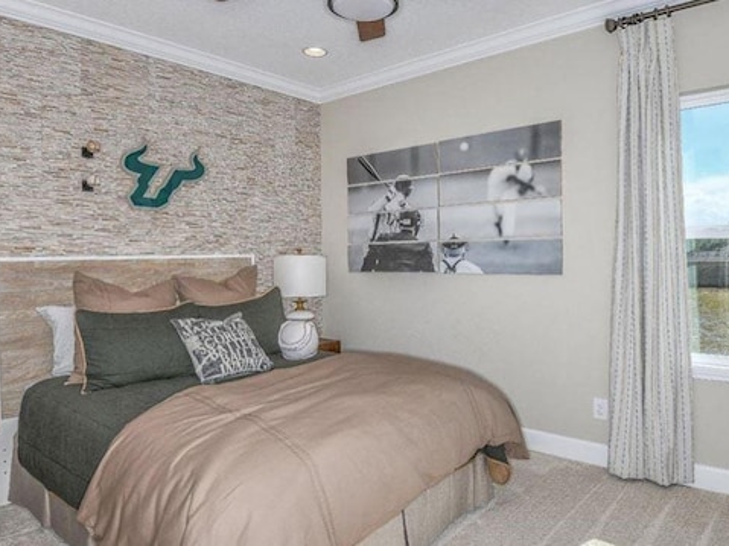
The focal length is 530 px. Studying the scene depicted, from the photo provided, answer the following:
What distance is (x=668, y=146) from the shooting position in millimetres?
2849

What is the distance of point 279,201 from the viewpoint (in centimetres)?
434

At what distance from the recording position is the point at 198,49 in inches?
142

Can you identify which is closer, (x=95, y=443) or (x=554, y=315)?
(x=95, y=443)

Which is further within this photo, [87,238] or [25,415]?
[87,238]

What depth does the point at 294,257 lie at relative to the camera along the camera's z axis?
155 inches

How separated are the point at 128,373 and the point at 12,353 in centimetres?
78

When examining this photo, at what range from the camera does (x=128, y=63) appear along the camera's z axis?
3.38 meters

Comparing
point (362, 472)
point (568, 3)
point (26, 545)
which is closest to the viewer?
point (362, 472)

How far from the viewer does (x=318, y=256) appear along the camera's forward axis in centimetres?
424

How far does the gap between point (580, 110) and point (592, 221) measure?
0.68 m

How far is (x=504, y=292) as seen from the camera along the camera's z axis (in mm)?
3559

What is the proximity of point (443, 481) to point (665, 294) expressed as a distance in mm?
1557

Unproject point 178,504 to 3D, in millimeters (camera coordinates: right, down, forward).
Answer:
(-563, 701, 1598)

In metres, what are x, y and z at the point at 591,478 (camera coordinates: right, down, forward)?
(1.28, 1.16, 3.01)

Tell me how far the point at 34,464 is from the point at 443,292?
8.73 feet

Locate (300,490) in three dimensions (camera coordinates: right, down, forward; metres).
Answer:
(-0.20, 0.68, 1.64)

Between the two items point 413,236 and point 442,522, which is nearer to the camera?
point 442,522

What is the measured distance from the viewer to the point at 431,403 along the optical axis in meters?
2.33

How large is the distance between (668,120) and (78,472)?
331 centimetres

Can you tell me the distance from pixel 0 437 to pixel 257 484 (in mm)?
2036

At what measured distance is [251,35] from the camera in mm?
3393

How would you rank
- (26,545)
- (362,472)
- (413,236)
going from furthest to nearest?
1. (413,236)
2. (26,545)
3. (362,472)
